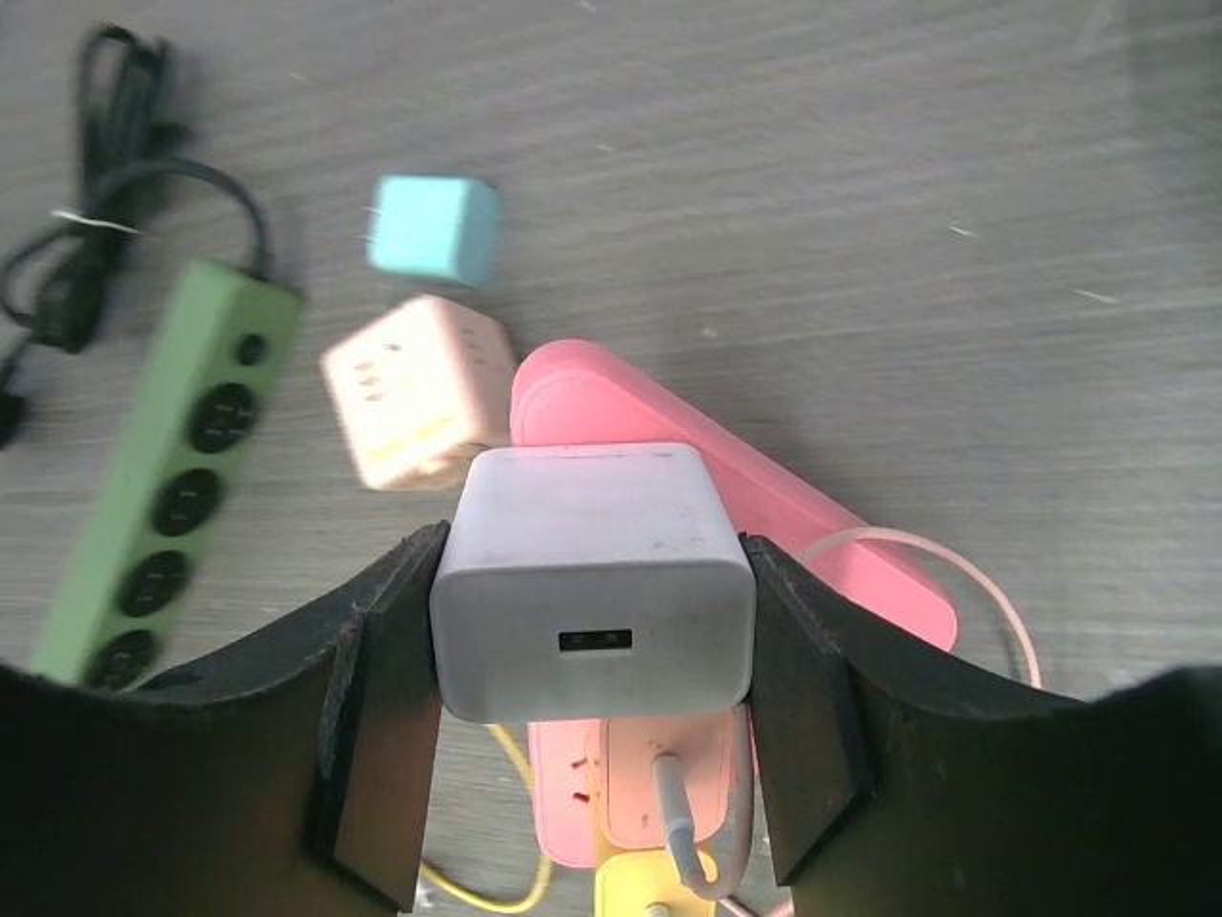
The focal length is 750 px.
<question>teleop here, will the white square plug at 589,554 fit between the pads at 10 cm open? Write 1 for yes and 0 for no.</question>
<answer>1</answer>
<question>Which is further into the scene, the white square plug at 589,554 or the pink plastic socket strip at 800,528?</question>
<answer>the pink plastic socket strip</answer>
<question>What is the Euclidean distance between the pink plastic socket strip at 800,528 and the white square plug at 589,554? Round it.</question>
<answer>9 cm</answer>
